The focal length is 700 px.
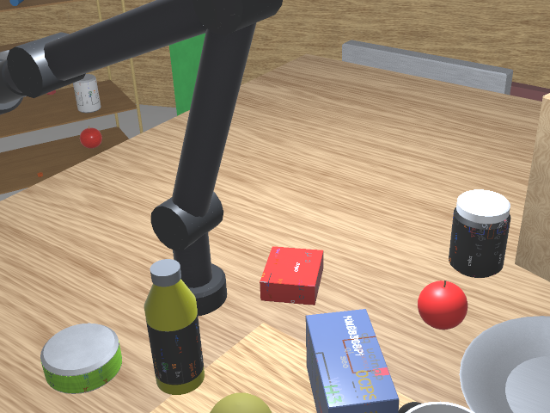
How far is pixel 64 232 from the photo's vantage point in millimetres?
1059

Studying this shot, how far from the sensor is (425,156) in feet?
4.065

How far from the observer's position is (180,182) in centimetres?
79.0

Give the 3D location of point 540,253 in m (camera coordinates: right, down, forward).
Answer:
(0.351, 0.062, 0.904)

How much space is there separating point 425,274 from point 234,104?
379 millimetres

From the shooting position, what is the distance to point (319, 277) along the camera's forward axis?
35.84 inches

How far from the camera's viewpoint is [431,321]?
81.5 cm

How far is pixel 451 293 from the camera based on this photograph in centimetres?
81.0

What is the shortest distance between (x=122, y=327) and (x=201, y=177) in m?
0.228

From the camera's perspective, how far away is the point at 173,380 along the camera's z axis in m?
0.749

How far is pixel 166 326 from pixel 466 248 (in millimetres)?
413

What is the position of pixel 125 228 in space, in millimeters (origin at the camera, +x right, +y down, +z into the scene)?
(-227, 33, 1064)

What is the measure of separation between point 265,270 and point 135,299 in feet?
0.571

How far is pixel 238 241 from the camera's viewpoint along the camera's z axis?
1.021 metres

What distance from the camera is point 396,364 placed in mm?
788

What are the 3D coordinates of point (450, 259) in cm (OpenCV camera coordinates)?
(23.9, 7.2, 93.7)
